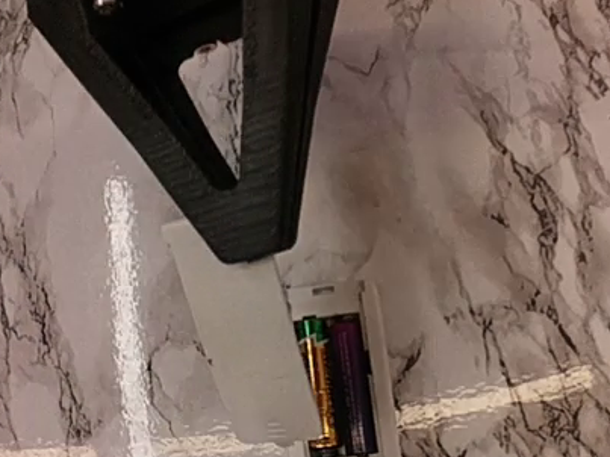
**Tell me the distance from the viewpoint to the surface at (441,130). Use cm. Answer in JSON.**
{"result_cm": 20}

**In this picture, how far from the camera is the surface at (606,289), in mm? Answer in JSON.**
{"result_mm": 176}

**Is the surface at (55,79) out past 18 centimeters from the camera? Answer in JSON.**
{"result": true}

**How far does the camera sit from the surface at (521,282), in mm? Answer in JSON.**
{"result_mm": 181}

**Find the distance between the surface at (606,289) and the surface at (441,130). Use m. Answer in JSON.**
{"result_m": 0.09}

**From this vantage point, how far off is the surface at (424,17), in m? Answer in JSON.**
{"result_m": 0.23}

